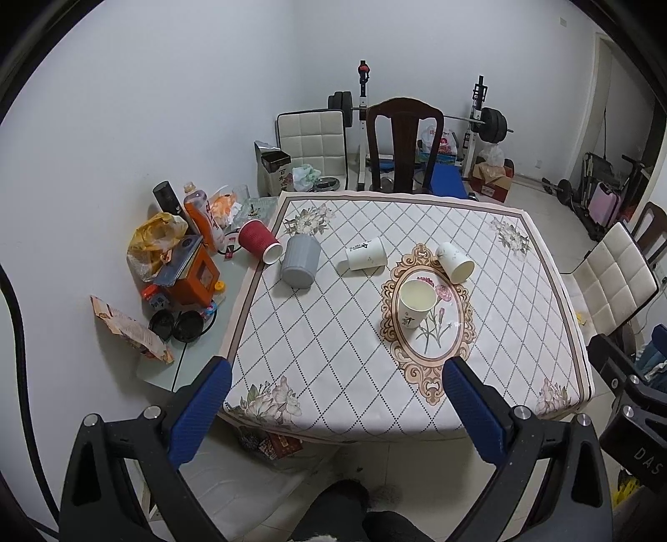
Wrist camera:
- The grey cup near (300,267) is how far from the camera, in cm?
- 54.9 cm.
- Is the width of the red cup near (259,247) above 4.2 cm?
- Yes.
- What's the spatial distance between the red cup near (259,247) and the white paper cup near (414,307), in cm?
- It comes to 39.8 cm.
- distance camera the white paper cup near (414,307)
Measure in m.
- It's about 0.452 m away.
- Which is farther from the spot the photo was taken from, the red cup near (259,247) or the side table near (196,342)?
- I'd go with the red cup.
